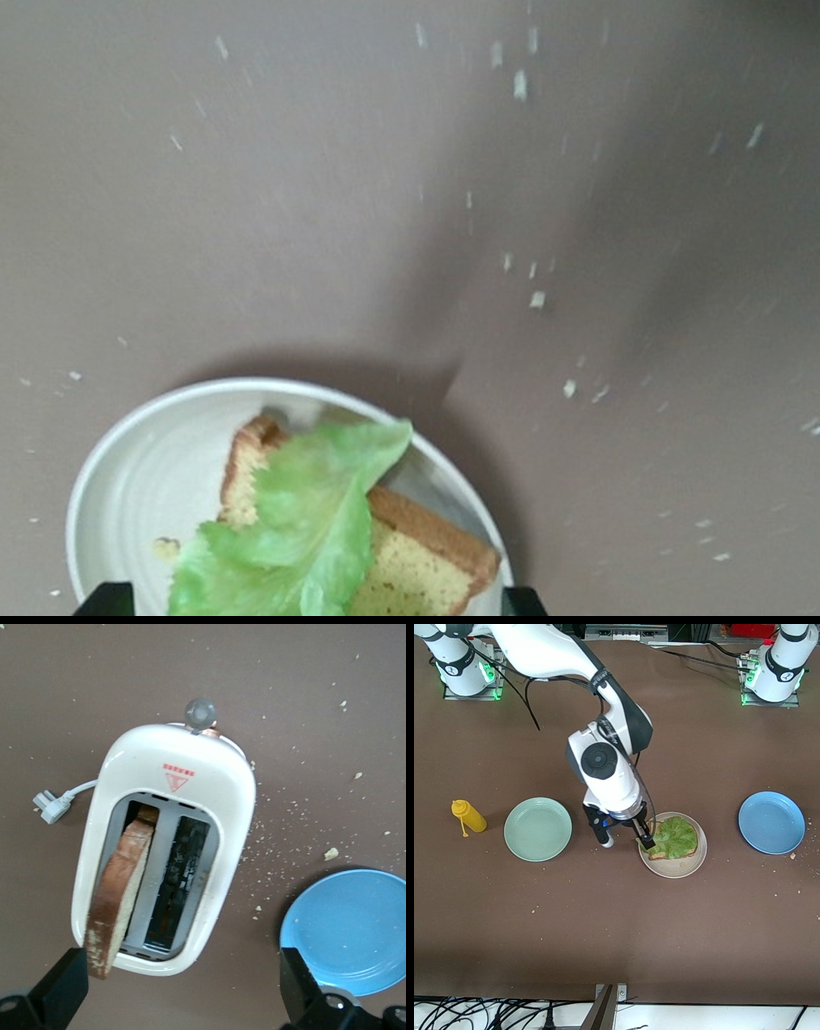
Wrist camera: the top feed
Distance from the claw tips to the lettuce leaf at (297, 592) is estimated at 8.8 centimetres.
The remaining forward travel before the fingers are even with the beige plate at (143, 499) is 13.9 centimetres.
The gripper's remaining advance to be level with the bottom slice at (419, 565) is 9.2 centimetres.
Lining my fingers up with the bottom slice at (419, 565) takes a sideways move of 3.1 centimetres right.
